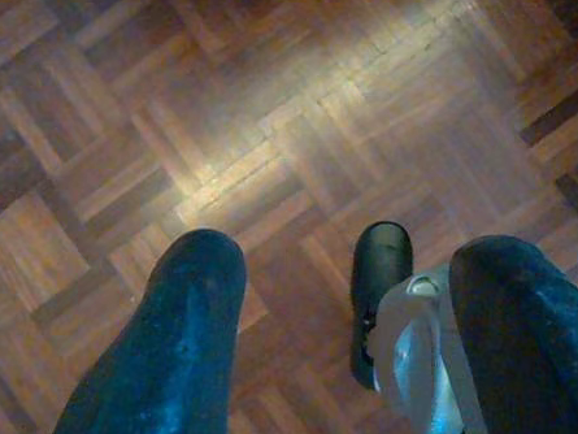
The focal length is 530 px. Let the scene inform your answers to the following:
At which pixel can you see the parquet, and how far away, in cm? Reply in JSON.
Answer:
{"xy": [282, 114], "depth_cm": 65.9}

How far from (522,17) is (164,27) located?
454 mm

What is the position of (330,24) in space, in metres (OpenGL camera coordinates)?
(0.051, 0.243, -0.658)

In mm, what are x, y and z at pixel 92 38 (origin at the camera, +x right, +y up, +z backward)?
(-254, 231, -681)

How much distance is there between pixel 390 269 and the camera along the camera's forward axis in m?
0.616

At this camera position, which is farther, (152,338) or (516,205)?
(516,205)

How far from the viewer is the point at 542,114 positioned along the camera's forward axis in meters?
0.638

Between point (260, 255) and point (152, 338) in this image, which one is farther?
point (260, 255)

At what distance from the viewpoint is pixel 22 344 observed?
671 millimetres

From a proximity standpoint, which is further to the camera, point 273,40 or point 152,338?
point 273,40

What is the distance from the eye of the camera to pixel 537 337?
6.8 cm

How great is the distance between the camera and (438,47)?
648mm

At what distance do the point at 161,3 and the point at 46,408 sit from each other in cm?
54.2

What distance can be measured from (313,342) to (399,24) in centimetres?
41.5

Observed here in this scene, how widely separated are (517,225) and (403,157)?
0.545 feet

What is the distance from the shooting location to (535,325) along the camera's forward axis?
0.069m

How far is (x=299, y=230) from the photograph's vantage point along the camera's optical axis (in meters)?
0.653

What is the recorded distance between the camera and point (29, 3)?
27.04 inches
